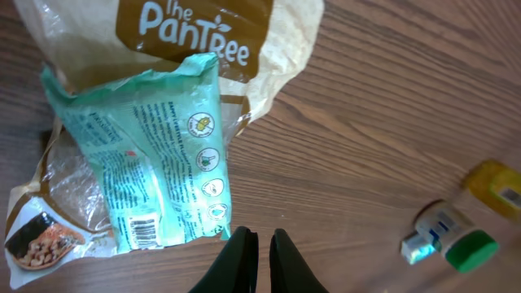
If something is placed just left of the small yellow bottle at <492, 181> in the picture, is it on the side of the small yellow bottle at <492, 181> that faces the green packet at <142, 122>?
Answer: yes
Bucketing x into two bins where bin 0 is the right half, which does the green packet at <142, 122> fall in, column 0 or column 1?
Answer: column 1
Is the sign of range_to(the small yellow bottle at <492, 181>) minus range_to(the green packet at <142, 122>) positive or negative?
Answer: positive
